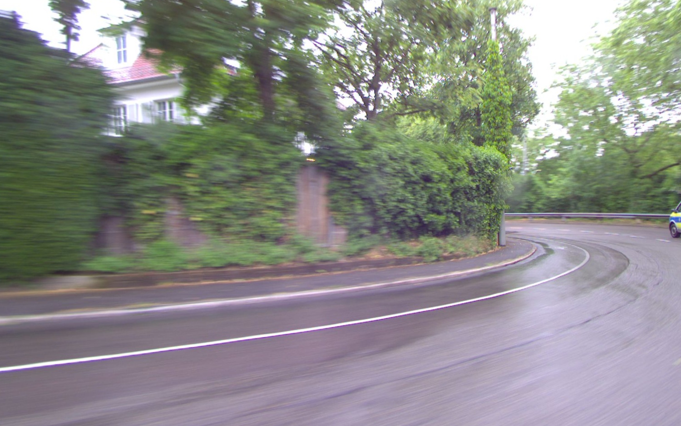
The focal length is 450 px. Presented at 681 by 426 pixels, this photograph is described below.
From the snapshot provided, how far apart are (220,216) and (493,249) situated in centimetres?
994

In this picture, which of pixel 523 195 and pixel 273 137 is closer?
pixel 273 137

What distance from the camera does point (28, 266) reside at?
7.38 metres

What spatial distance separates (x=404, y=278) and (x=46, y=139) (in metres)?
6.80

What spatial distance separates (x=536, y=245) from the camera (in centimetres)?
1817

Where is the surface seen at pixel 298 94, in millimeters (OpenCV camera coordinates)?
(-945, -2650, 10467)

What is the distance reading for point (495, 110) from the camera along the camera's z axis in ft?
59.8

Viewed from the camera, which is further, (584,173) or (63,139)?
(584,173)

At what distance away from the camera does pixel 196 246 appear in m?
9.00

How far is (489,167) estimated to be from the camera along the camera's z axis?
15738 mm

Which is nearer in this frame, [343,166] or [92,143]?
[92,143]

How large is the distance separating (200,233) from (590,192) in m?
37.8

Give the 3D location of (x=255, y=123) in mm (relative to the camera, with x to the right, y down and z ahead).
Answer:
(-1878, -1917, 10151)

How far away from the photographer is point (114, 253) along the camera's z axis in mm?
8378

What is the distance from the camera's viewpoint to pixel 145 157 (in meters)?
8.91

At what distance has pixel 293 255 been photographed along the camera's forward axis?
9.84 m

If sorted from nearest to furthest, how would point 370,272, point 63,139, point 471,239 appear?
point 63,139
point 370,272
point 471,239

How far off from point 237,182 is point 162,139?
1.59 meters

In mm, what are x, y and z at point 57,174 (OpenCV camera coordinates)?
(-4395, -584, 7379)

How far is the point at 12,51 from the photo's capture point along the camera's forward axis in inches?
281

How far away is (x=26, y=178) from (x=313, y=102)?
567cm

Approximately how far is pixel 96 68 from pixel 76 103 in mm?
1123

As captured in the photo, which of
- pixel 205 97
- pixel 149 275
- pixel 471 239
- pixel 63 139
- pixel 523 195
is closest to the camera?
pixel 63 139
